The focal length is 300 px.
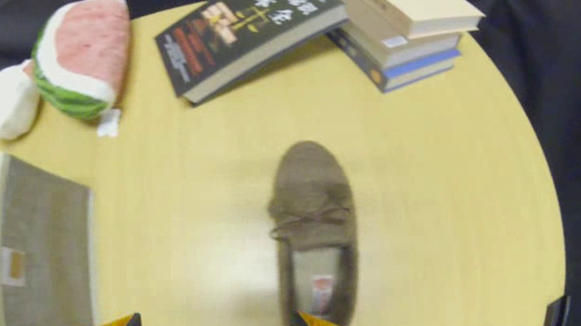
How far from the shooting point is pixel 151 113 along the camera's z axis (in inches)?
16.02

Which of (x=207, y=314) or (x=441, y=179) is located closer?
(x=207, y=314)

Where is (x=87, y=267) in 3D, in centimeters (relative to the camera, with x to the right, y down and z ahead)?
(-25.2, 15.2, 29.4)

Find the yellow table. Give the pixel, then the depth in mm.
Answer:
(197,221), 333 mm

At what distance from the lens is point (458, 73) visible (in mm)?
429

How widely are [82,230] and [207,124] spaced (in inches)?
9.31

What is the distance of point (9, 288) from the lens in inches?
6.08

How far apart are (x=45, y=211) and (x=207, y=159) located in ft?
0.703

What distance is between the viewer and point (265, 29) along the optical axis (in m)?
0.356

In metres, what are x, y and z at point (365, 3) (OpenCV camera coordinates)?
(0.124, -0.265, 0.366)

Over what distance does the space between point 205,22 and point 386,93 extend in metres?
0.287

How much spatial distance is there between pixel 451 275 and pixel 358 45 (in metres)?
0.360

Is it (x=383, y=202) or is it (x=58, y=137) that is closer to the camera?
(x=383, y=202)

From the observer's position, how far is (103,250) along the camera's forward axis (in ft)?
1.031

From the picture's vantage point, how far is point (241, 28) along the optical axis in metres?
0.368

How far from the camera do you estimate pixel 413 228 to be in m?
0.322

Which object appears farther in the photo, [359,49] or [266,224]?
[359,49]

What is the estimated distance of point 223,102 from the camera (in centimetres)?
40.9

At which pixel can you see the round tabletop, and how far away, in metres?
[197,156], 0.372 metres
